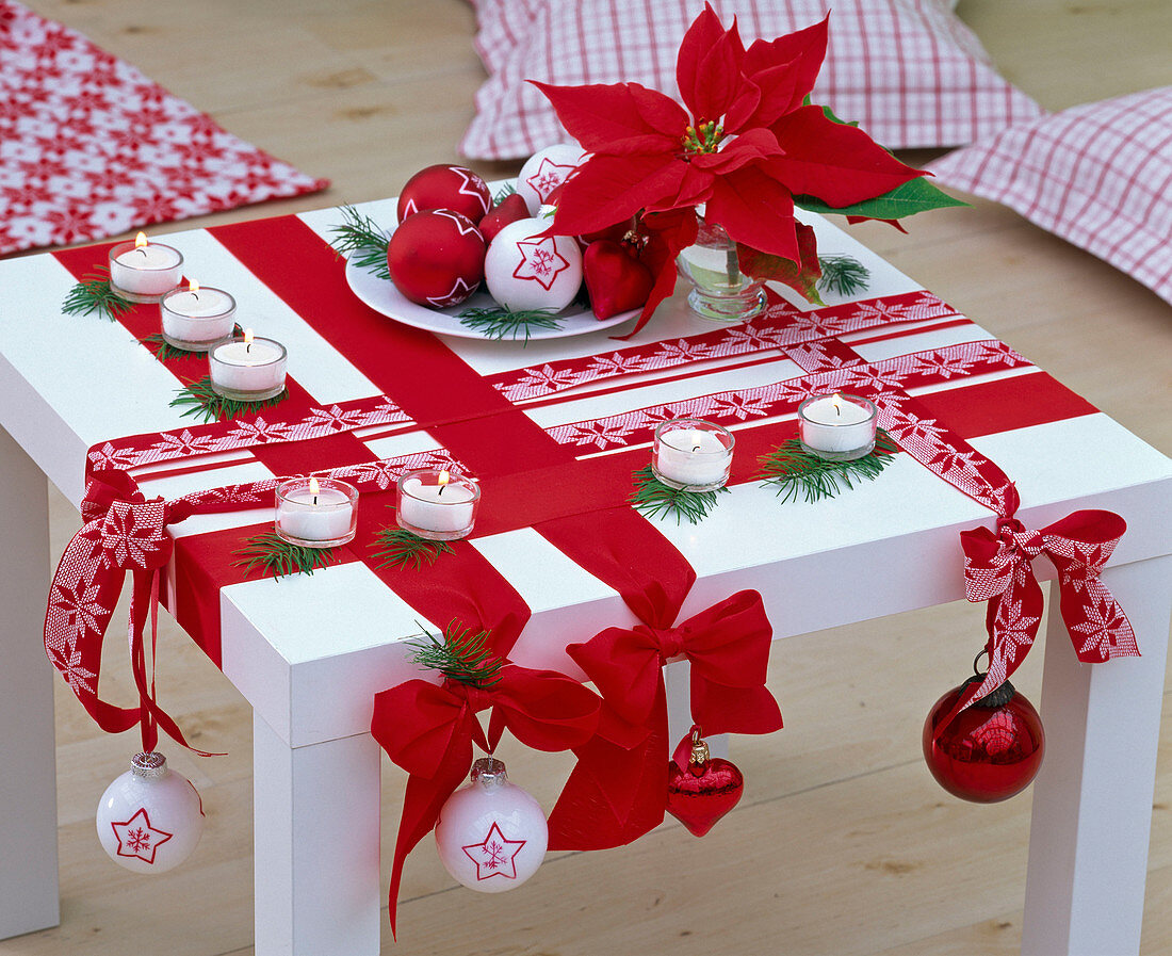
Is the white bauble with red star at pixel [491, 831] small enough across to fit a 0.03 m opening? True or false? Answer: false
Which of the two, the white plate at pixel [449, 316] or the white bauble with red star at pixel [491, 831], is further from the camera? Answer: the white plate
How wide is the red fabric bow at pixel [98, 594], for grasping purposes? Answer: 0.06 m
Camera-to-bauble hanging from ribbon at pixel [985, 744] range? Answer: 1.57 m
